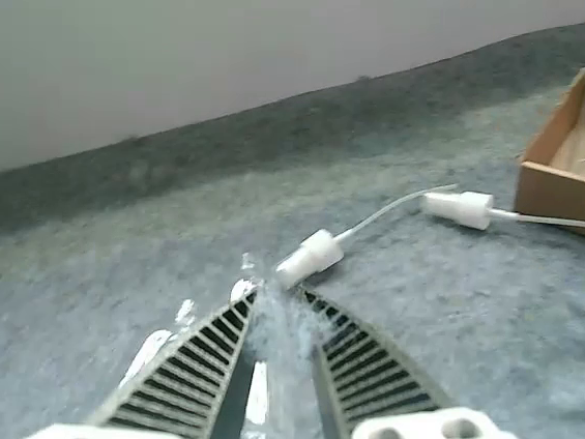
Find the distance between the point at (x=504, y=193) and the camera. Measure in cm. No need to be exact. Somewhere near 33cm.
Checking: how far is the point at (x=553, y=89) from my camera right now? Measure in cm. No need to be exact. It's about 43cm away.
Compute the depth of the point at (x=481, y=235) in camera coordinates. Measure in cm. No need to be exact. The depth is 30cm.
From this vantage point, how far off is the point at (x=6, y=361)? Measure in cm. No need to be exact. That's 28cm.
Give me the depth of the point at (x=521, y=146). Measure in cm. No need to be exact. That's 37cm.
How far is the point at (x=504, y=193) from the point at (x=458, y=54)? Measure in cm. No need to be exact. Approximately 24cm.
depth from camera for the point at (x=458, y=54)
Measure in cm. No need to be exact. It's about 51cm away.
